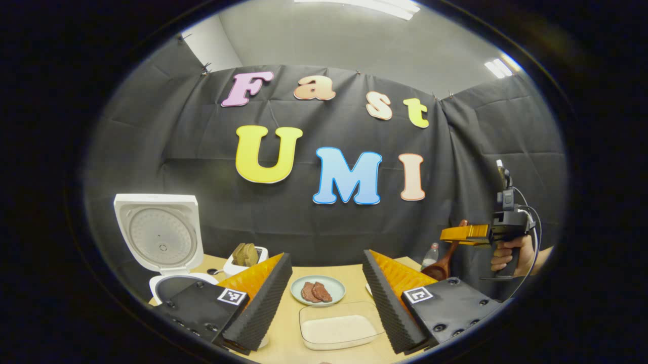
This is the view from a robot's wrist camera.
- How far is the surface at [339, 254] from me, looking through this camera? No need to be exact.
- ~81 centimeters.
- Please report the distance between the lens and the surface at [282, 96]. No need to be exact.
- ~81 centimeters.
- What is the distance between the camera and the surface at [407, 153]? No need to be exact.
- ~89 centimeters.
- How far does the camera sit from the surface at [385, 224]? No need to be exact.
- ~85 centimeters.
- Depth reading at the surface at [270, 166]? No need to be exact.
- ~79 centimeters.
